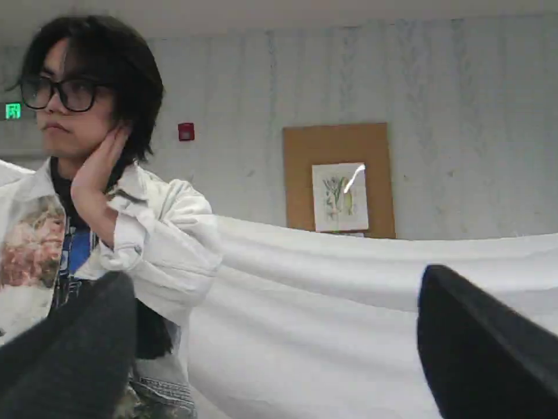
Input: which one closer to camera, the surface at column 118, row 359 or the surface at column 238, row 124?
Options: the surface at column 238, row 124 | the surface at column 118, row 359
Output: the surface at column 118, row 359
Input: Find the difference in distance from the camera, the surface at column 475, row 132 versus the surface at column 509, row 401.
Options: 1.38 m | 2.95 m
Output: 2.95 m
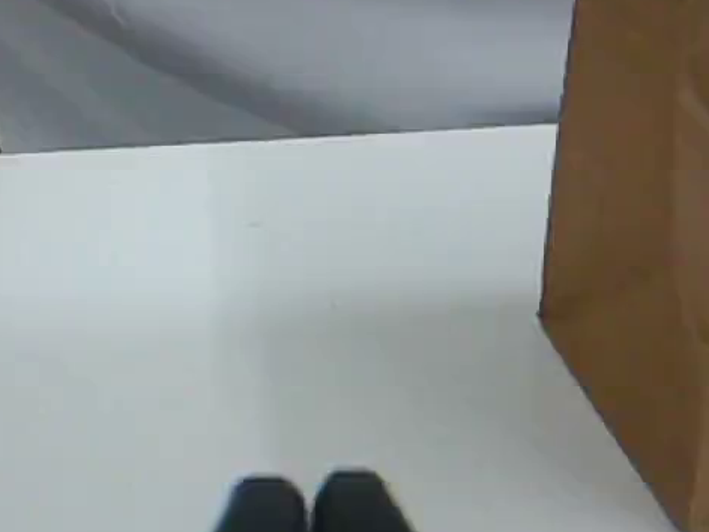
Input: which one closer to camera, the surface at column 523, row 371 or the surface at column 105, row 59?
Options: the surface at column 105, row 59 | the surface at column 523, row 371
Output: the surface at column 523, row 371
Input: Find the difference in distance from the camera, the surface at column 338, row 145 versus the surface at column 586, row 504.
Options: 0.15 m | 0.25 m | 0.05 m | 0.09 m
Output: 0.25 m
